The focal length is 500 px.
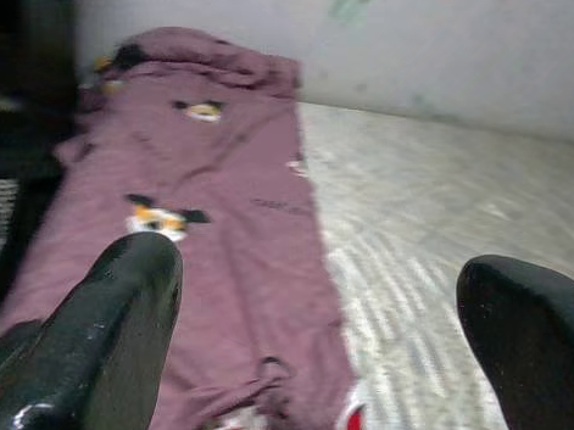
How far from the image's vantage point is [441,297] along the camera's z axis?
2.452ft

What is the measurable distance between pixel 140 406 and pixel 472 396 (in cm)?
59.7

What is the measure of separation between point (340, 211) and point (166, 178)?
31.9 centimetres

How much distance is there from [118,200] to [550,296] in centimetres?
78.2

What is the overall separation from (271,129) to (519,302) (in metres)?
1.062

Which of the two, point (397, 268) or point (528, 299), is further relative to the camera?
point (397, 268)

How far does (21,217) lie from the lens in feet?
3.325

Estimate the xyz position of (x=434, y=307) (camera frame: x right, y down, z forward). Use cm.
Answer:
(21.8, 13.7, 72.4)

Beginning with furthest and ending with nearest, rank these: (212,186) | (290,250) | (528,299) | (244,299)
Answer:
(212,186) > (290,250) > (244,299) > (528,299)

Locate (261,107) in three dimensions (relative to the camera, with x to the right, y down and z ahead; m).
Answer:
(-0.063, -0.261, 1.219)

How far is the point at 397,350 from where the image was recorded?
63.3 centimetres

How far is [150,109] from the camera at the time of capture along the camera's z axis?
1.097 m

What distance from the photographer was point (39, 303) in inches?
22.65

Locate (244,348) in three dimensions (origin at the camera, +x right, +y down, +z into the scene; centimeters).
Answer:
(-4.9, 15.3, 55.7)

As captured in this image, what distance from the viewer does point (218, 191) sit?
0.860 m

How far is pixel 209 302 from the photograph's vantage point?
618 millimetres

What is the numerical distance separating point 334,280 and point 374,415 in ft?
0.775

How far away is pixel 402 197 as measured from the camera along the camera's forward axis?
1.022 m

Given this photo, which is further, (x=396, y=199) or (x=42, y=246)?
(x=396, y=199)

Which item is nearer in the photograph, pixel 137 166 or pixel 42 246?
pixel 42 246

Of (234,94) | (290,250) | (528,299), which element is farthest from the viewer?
(234,94)

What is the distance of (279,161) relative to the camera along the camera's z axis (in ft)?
3.276

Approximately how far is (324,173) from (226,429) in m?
0.695
